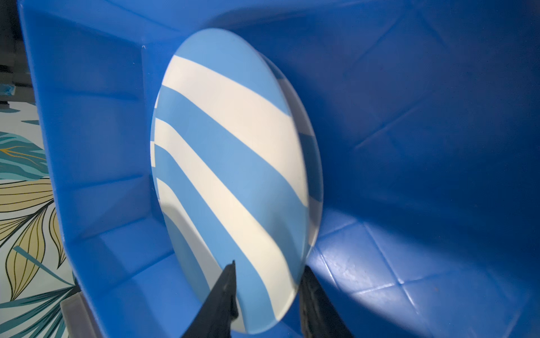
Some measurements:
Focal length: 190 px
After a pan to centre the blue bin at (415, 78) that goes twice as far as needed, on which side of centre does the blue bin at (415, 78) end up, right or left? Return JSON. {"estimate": "left"}
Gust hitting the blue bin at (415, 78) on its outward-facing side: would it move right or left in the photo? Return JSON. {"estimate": "left"}
